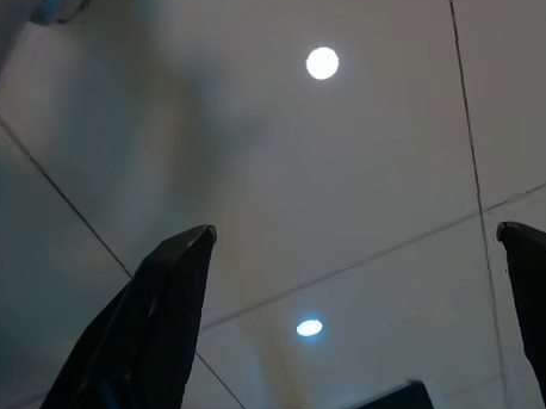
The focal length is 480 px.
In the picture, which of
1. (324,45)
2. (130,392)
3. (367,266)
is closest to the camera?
(130,392)

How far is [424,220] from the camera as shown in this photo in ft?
2.74

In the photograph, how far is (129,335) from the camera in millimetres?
78

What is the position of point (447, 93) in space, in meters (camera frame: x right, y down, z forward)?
(0.276, -0.175, 0.734)

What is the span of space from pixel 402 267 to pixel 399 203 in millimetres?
137

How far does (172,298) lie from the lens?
0.09 meters

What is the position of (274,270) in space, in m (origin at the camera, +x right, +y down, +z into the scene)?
(0.004, 0.111, 0.843)

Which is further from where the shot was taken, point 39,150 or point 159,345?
point 39,150

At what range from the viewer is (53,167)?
65.4 cm

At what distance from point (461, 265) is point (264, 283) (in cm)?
37.8

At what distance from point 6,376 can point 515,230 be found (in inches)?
40.05

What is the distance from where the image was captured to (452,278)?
0.92 meters

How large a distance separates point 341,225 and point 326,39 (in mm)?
324

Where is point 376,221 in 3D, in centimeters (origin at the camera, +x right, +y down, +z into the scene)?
(17.8, 2.8, 82.3)

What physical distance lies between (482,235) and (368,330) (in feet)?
0.93

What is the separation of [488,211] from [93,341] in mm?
873

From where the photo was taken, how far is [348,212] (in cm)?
80.8

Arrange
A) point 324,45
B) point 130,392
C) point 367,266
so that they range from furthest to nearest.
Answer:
1. point 367,266
2. point 324,45
3. point 130,392

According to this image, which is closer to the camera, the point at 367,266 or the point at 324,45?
the point at 324,45

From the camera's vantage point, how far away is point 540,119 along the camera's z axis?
785 mm

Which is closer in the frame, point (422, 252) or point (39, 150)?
point (39, 150)

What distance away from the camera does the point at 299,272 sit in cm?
85.3

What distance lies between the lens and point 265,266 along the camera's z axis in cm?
83.6
